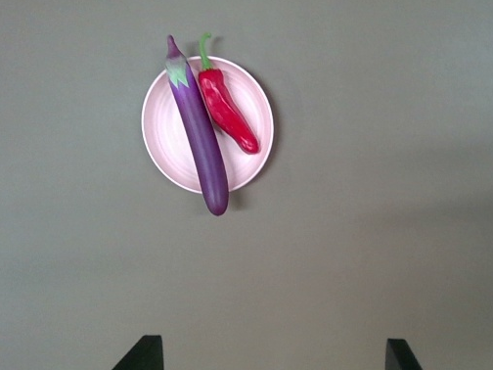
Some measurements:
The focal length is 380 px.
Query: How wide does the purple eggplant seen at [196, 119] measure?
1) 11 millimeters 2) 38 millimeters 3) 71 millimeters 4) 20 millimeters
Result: 2
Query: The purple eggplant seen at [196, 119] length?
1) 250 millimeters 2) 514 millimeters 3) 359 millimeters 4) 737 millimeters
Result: 1
